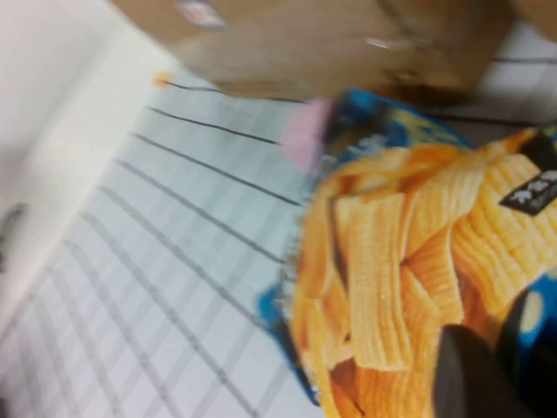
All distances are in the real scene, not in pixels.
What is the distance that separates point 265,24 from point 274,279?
152mm

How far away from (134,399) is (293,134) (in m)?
0.218

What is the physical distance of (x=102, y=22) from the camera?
138.8 centimetres

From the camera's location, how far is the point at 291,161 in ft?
1.165

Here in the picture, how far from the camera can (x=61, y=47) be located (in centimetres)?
135.5

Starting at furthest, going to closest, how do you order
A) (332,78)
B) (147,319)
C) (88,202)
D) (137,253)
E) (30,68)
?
(30,68) → (88,202) → (137,253) → (147,319) → (332,78)

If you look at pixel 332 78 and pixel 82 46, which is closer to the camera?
pixel 332 78

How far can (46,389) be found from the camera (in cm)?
49.1

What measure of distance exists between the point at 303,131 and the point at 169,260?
0.571 ft

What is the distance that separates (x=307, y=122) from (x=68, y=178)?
22.56 inches

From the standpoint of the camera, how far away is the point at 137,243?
1.629 feet

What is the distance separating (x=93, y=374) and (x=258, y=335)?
197 millimetres

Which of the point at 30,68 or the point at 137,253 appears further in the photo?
the point at 30,68

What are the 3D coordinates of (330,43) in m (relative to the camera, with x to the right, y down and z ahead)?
(0.029, -0.096, 0.289)

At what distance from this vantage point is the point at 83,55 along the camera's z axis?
1387 mm

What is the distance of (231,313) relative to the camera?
0.342 meters

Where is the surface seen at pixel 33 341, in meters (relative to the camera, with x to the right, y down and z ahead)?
(-0.262, 0.130, 0.572)

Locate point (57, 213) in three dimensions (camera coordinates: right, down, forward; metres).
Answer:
(-0.301, -0.009, 0.731)

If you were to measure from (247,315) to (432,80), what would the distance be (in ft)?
0.572

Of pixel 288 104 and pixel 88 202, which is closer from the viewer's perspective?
pixel 288 104

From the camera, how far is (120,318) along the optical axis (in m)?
0.450

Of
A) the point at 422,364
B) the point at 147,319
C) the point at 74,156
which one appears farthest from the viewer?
the point at 74,156

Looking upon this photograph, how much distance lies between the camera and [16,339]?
618mm
